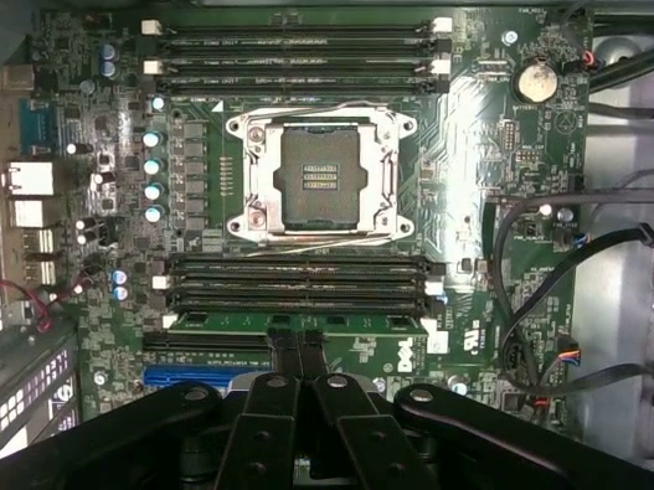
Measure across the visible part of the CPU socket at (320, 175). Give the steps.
Physical span ~ 8.4 cm
Endpoints: (243, 175), (397, 175)
Apparent span = 397 - 243 = 154 px
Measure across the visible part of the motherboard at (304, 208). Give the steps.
Physical span ~ 26.6 cm
Endpoints: (13, 213), (510, 206)
Apparent span = sqrt((510 - 13)**2 + (213 - 206)**2) = 497 px
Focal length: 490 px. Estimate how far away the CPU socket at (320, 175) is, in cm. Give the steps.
Depth = focal length * physical span / apparent span = 490 * 8.4 / 154 = 26.7 cm
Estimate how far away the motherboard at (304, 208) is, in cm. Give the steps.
Depth = focal length * physical span / apparent span = 490 * 26.6 / 497 = 26.2 cm
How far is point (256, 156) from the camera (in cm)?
26.9
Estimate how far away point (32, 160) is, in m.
0.252
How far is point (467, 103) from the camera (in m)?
0.263
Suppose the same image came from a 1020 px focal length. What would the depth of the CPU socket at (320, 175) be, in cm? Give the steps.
Depth = focal length * physical span / apparent span = 1020 * 8.4 / 154 = 55.6 cm
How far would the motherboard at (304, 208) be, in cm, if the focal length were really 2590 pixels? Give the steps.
Depth = focal length * physical span / apparent span = 2590 * 26.6 / 497 = 138.6 cm
